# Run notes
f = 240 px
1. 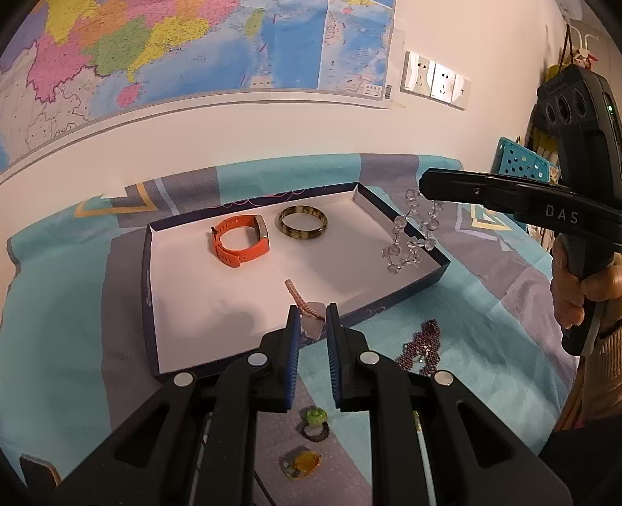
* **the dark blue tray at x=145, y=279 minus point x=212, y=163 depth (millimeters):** -138
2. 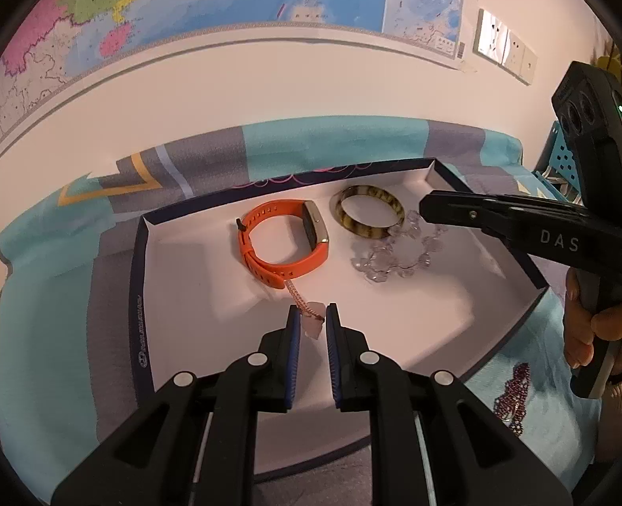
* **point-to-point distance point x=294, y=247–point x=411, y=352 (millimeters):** 109
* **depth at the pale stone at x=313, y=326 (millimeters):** 127
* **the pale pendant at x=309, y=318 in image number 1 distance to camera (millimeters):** 126
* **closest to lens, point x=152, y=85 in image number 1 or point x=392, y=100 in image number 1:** point x=152, y=85 in image number 1
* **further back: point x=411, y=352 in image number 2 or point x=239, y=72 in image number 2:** point x=239, y=72 in image number 2
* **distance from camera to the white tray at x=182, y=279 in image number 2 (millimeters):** 155
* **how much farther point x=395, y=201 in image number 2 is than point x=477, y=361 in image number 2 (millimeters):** 82
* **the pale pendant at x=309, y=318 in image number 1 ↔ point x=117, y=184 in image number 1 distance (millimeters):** 338
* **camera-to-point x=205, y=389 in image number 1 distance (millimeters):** 66
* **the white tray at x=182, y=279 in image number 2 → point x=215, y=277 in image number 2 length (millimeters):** 25
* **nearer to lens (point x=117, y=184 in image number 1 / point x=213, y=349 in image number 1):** point x=213, y=349 in image number 1
